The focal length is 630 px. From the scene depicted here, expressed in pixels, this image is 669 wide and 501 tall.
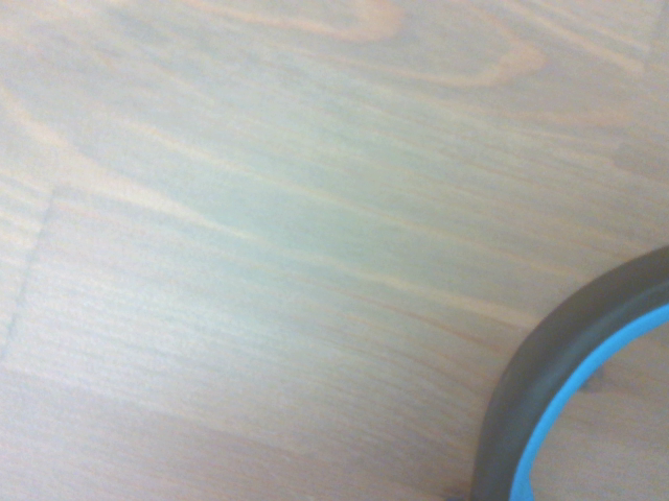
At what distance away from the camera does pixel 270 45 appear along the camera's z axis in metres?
0.15

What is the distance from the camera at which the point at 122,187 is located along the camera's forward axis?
151 millimetres

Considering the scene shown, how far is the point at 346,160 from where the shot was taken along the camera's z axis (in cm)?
15.6

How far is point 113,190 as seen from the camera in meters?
0.15

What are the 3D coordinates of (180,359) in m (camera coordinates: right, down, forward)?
(-0.037, 0.027, 0.152)

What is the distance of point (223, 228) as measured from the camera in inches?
6.02

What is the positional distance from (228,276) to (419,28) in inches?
3.04

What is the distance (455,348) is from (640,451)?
5.4cm

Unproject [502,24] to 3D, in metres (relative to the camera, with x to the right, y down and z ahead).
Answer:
(0.042, -0.055, 0.160)

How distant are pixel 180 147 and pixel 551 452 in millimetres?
118

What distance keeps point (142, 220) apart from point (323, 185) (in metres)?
0.04

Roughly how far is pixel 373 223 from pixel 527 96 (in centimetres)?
5.0

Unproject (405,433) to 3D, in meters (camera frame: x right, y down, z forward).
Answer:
(0.017, 0.047, 0.157)

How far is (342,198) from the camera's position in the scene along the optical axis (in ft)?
0.51

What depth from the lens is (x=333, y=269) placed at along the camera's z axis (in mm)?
155

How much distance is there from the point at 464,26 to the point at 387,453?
0.353ft

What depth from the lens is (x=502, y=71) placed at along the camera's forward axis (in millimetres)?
160

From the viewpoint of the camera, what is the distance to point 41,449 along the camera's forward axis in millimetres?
148
